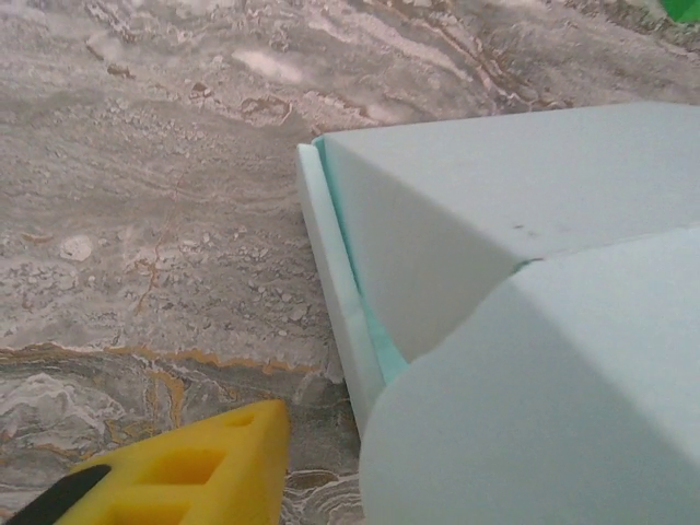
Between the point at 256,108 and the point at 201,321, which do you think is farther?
the point at 256,108

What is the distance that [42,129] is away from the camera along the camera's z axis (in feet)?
0.548

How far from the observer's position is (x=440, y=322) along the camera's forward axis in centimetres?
7.9

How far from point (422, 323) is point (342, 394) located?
0.075m

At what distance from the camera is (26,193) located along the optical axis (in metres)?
0.157

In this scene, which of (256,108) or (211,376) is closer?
(211,376)

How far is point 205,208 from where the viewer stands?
6.59 inches

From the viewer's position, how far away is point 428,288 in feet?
0.270

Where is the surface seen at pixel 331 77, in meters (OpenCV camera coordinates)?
(-0.011, -0.088, 0.203)

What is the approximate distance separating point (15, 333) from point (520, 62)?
0.844 feet

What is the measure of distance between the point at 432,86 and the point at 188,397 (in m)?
0.177

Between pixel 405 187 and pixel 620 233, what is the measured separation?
0.040 m

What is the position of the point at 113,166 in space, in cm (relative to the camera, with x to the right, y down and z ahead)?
(-9.5, -3.8, 16.7)

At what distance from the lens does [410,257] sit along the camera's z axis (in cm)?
8.8

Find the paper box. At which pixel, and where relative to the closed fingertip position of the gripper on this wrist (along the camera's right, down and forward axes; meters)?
(481, 209), offset (0.020, -0.044, -0.022)

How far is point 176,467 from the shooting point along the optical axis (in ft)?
0.233

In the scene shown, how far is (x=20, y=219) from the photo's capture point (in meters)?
0.153

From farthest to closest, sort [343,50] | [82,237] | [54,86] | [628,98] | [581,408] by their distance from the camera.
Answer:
[628,98]
[343,50]
[54,86]
[82,237]
[581,408]
